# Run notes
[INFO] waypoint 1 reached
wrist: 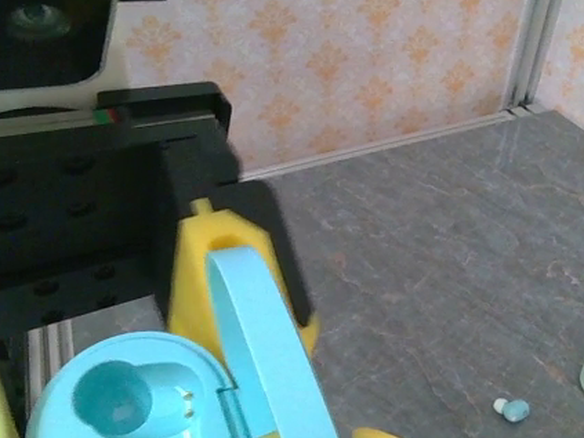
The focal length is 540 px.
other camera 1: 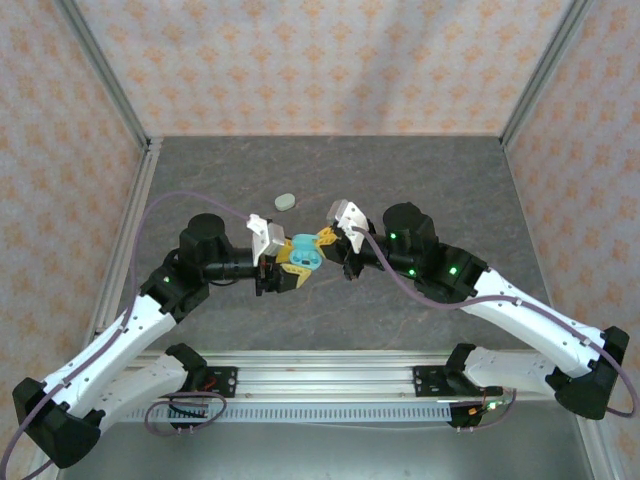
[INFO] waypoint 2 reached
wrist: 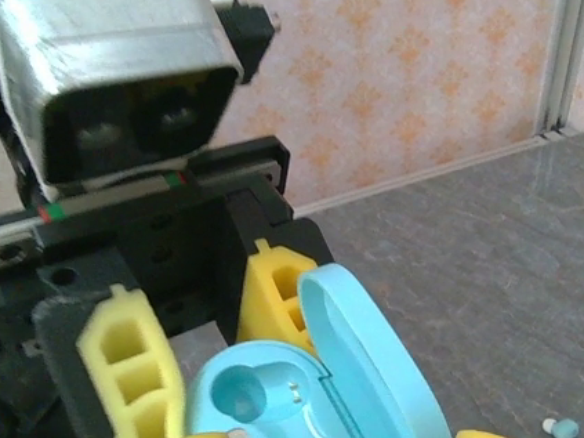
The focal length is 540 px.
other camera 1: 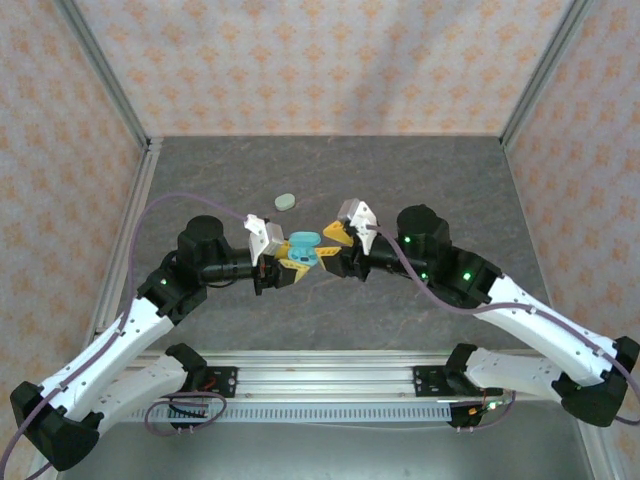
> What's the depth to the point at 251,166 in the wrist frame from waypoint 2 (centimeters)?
18.9
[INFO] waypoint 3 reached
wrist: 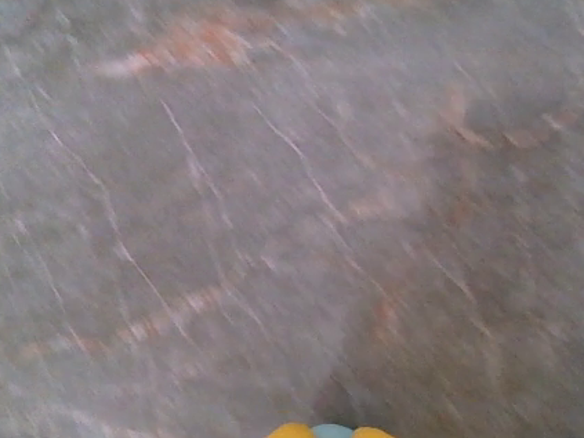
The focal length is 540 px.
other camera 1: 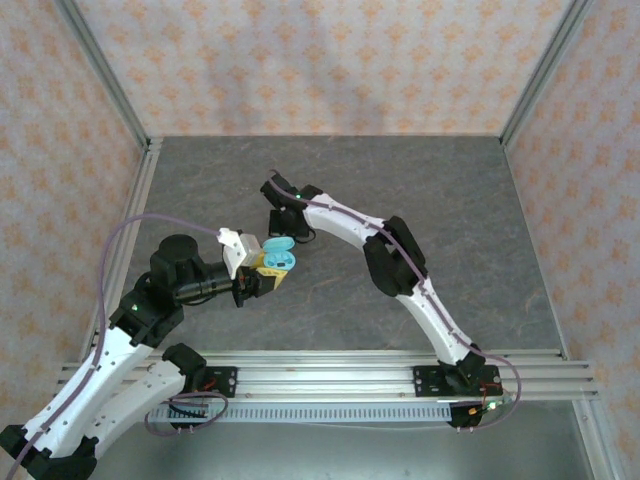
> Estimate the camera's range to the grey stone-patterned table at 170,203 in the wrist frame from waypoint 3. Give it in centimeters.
11.1
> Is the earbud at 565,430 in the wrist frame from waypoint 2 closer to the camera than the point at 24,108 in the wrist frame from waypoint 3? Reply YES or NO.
NO
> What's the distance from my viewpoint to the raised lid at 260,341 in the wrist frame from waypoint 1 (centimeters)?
8.2
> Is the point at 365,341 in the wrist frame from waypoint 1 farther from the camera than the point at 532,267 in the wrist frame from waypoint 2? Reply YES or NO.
NO
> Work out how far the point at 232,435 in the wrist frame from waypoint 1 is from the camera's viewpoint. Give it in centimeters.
10.6
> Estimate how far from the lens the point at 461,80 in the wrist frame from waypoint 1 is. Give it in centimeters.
82.6
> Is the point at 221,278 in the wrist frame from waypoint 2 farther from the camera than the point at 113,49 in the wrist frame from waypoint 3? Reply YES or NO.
YES
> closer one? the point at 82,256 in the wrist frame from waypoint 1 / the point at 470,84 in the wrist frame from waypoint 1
point at 82,256 in the wrist frame from waypoint 1
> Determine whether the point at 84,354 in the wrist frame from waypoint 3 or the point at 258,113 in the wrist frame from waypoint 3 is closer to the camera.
point at 258,113 in the wrist frame from waypoint 3
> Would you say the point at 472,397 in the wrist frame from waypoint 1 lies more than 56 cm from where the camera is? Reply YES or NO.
NO
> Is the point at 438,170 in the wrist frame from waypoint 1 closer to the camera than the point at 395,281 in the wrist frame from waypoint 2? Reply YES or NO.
NO
